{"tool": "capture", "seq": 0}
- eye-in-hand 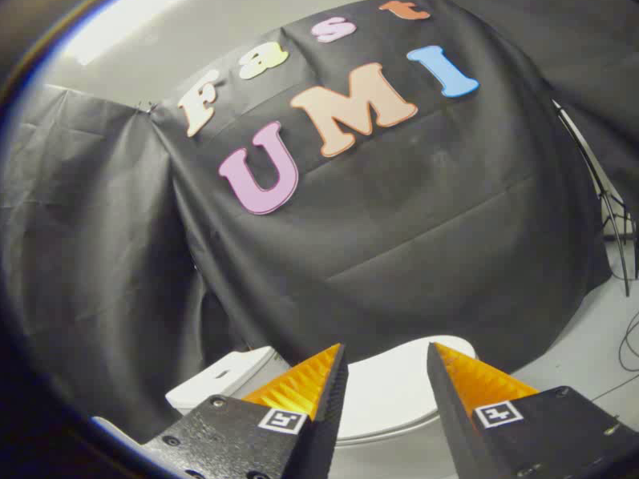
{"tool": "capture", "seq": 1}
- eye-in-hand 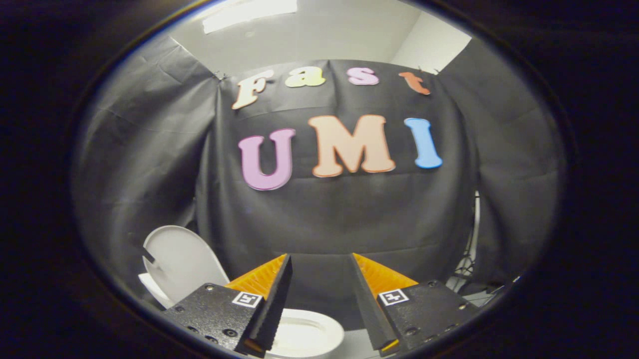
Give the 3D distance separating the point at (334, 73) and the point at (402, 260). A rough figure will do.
51 inches
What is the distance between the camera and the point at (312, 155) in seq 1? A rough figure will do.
28 inches
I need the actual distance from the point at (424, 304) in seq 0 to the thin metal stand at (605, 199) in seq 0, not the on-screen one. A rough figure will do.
43 inches
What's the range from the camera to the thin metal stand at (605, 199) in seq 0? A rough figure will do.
24 inches
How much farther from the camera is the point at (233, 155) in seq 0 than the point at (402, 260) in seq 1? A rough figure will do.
14 inches
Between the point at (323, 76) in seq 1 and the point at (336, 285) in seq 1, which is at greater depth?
the point at (323, 76) in seq 1
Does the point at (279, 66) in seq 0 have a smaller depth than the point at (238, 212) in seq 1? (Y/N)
N
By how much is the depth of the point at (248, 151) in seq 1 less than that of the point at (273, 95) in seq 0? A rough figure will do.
6 inches
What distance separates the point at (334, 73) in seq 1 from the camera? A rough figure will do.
32 inches
